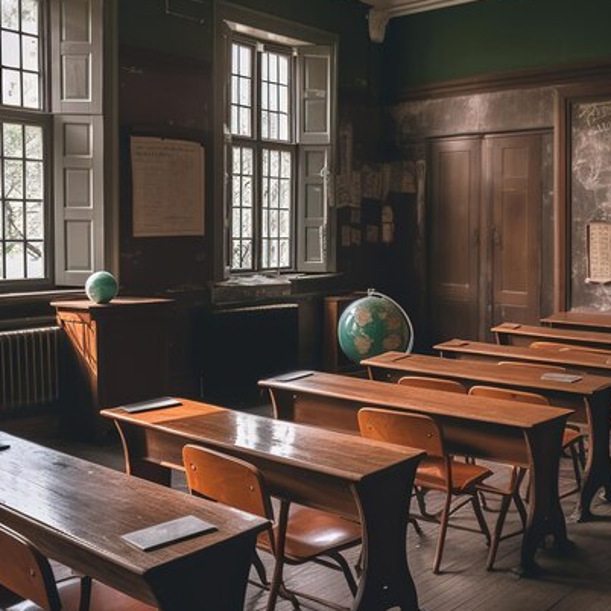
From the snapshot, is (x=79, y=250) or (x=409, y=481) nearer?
(x=409, y=481)

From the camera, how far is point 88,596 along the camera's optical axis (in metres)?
2.14

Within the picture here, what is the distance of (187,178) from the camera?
6904 millimetres

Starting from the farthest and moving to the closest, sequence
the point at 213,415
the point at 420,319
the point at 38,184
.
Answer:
the point at 420,319 > the point at 38,184 > the point at 213,415

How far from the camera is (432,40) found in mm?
8554

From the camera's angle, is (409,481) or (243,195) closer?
(409,481)

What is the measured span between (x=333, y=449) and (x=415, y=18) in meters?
6.74

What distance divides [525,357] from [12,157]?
13.2 feet

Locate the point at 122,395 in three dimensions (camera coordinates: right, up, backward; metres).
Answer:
(-1.33, -0.65, -5.97)

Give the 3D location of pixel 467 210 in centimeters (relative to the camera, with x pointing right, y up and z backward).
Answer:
(170, 100, -837)

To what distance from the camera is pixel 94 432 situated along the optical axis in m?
5.90

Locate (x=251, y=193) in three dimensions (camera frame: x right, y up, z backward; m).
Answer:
(-0.53, 1.10, -7.93)

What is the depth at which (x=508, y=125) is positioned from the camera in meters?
7.97

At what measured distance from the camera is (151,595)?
219cm

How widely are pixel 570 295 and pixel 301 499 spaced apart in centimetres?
524

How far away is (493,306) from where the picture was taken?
827cm

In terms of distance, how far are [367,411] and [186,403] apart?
0.89 metres

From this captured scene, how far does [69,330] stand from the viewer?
5944 millimetres

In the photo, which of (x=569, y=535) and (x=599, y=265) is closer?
(x=569, y=535)

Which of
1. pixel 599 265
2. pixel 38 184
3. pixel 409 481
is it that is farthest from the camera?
pixel 599 265

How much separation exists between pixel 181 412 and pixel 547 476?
1.72 metres

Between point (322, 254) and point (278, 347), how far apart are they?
1328 millimetres

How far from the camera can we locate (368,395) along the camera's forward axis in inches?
166
